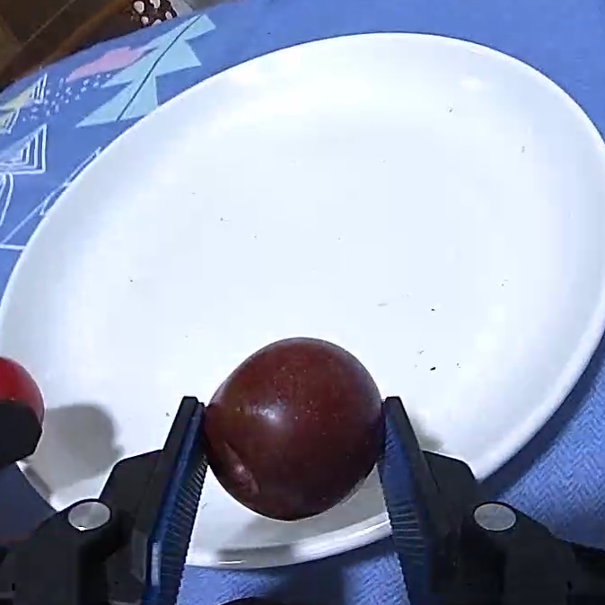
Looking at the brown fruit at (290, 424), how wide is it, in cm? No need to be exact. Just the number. 4
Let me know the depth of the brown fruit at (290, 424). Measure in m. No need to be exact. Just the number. 0.10
